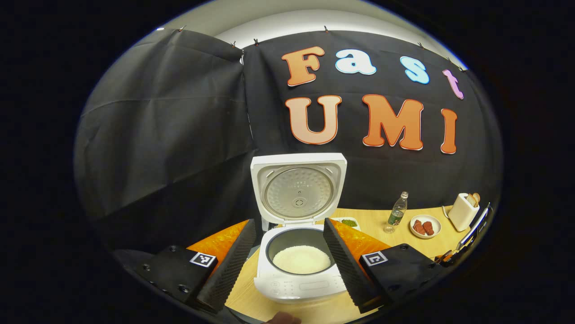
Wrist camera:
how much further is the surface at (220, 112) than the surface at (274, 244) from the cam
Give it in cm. 32.5 cm
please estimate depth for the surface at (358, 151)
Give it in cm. 70.8 cm
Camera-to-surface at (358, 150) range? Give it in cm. 70.5 cm
